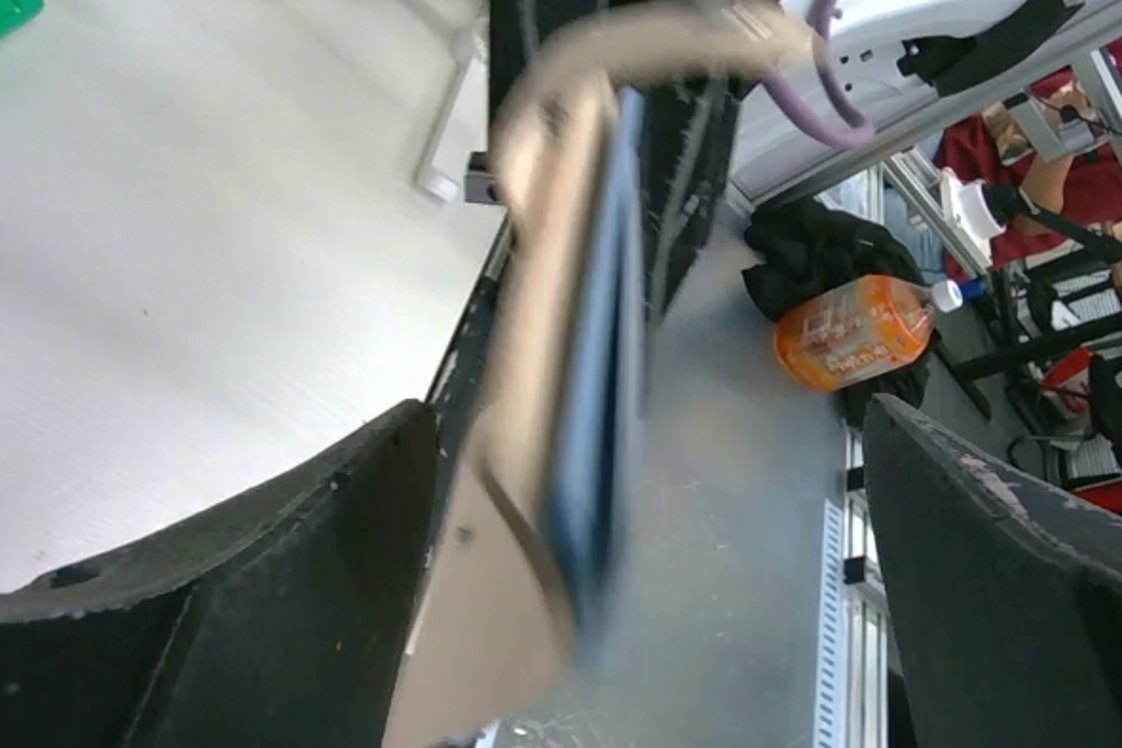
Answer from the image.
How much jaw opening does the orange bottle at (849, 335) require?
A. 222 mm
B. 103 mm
B
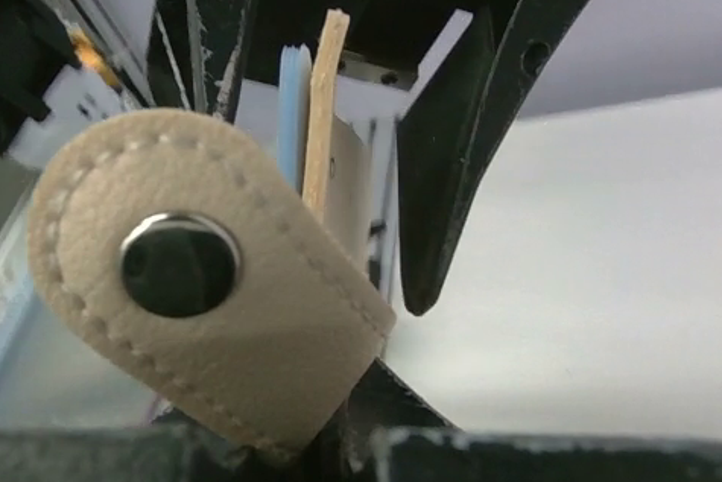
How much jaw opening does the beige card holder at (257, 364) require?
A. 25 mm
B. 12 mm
A
